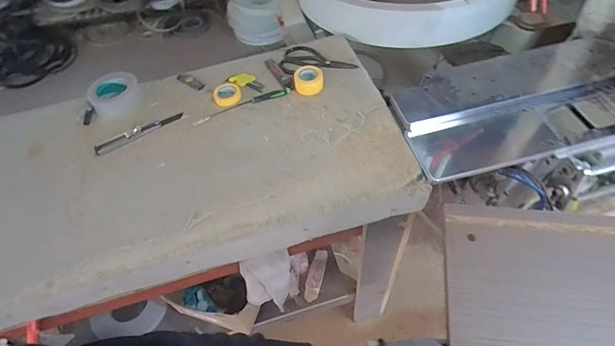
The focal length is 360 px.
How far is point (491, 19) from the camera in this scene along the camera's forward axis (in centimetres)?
93.5

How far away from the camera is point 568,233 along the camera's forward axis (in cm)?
46.1

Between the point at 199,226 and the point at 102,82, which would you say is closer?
the point at 199,226

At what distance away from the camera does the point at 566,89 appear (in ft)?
2.663

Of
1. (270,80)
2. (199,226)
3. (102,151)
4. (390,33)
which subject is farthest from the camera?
(390,33)

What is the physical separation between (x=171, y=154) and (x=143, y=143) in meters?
0.076

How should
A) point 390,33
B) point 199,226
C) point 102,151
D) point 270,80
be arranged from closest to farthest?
point 199,226
point 102,151
point 270,80
point 390,33

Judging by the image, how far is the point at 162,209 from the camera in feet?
2.281

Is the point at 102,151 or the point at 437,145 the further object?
the point at 437,145

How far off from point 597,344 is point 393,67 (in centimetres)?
190.7

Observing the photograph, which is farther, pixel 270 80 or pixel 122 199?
pixel 270 80

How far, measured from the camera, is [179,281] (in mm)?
770

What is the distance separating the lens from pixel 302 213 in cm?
67.3

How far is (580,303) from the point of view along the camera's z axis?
1.389 feet

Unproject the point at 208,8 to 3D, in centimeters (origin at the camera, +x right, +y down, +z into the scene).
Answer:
(-65.1, -108.1, 238.8)

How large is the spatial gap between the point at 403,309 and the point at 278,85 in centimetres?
102.5

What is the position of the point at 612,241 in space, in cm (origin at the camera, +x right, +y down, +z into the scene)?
(37.2, 8.3, 44.4)

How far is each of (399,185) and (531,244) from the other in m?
0.265

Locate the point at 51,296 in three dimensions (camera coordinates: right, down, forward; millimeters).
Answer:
(-433, 209, 617)

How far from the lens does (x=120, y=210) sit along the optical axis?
68.1cm

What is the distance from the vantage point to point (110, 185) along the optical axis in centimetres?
73.4

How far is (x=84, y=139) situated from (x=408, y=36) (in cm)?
84.8

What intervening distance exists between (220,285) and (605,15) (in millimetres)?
1267
